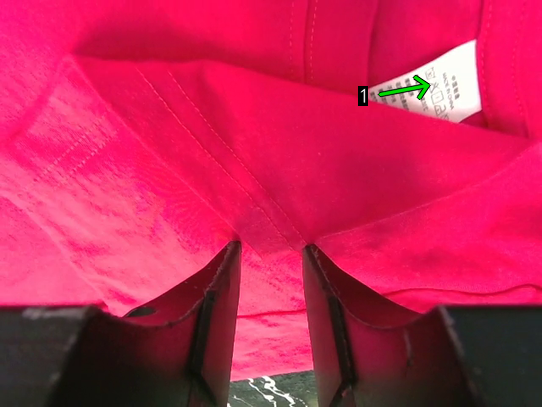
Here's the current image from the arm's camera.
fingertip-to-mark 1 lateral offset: 51 mm right
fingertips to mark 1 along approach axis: 16 mm
